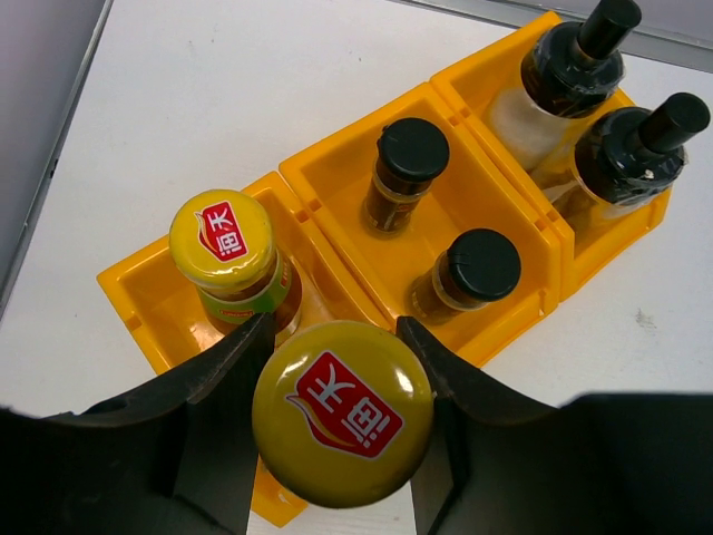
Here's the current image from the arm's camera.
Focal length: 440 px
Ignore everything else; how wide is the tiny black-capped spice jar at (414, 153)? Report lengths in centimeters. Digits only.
3.4

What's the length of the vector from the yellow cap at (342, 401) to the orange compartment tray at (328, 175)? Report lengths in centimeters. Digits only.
24.0

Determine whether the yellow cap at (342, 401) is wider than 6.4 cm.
No

